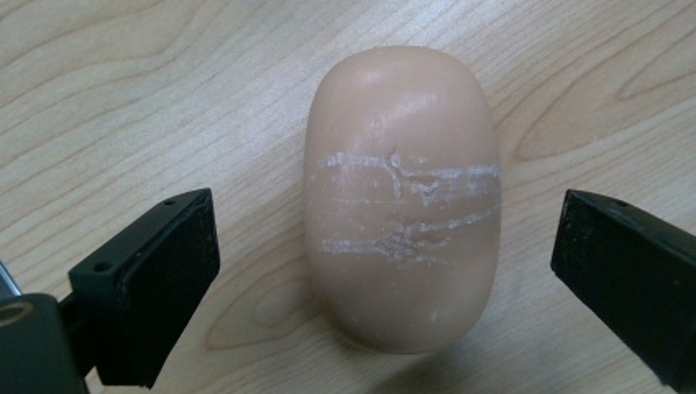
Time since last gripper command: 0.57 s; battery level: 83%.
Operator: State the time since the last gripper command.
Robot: 0.57 s
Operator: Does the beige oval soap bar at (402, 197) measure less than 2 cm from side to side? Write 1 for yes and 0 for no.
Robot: 0
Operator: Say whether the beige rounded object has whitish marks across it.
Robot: Yes, it has whitish marks across its middle.
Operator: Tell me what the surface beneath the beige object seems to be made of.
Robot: It seems to be made of light wood or a wood-grain laminate.
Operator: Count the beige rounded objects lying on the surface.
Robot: Just one.
